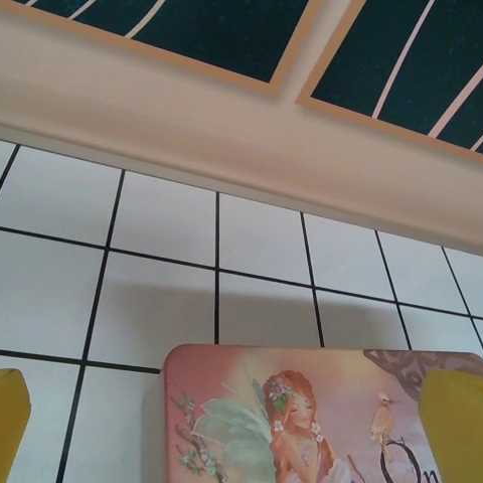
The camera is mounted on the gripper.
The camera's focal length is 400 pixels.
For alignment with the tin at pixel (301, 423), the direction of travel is right.
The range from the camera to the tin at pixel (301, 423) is 219 mm.
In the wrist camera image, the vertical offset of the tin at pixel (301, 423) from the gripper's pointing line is 114 mm down.
